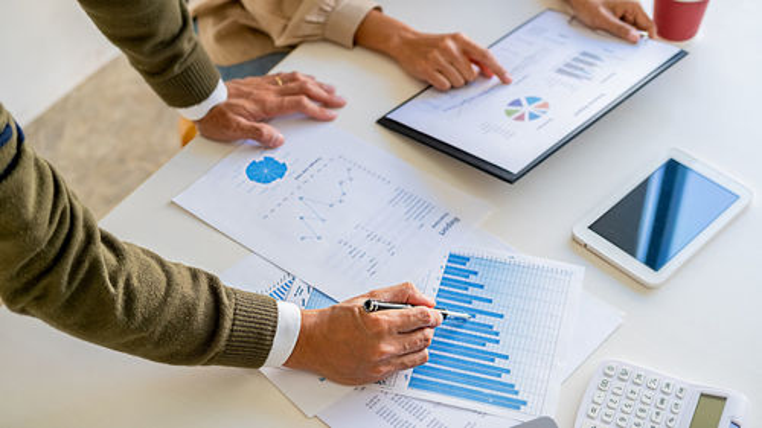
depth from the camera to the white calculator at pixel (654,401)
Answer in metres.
1.29
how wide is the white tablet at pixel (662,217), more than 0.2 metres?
no
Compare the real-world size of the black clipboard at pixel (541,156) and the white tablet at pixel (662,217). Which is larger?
black clipboard
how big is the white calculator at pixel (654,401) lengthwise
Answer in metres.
0.16
